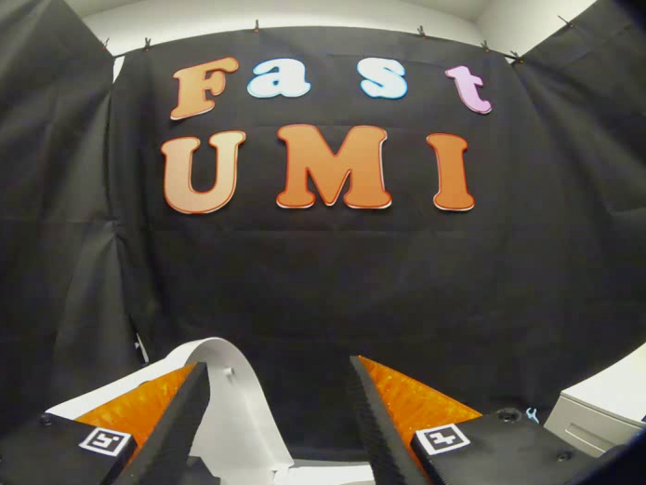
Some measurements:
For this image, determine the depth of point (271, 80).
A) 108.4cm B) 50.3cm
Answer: A
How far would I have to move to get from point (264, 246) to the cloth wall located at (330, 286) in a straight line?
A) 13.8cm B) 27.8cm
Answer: B
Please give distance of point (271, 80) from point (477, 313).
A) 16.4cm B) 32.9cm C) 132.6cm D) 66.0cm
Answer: C
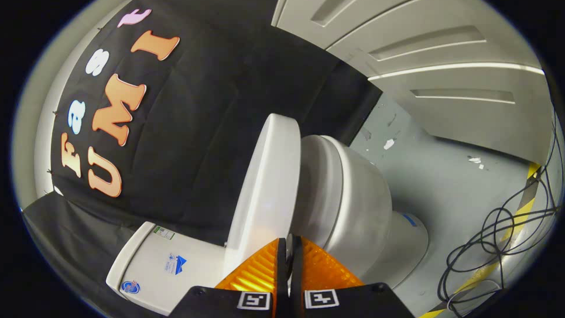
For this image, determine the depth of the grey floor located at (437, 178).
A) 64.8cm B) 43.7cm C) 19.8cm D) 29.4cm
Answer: B
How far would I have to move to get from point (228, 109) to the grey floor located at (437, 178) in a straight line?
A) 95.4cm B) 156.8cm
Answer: A
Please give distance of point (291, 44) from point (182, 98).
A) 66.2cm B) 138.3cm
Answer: A
